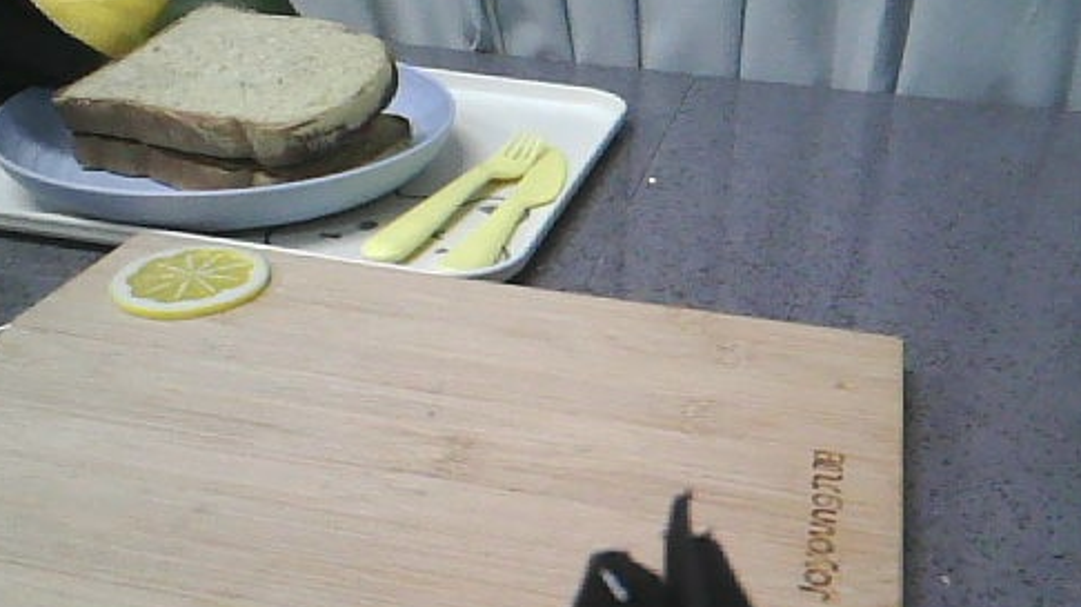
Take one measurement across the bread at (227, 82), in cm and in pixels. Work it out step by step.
True span ~ 15.0 cm
Endpoints: (103, 66), (383, 104)
Span in pixels = sqrt((383 - 103)**2 + (104 - 66)**2) = 283 px
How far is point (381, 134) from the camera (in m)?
0.556
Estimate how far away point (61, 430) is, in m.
0.356
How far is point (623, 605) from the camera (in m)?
0.098
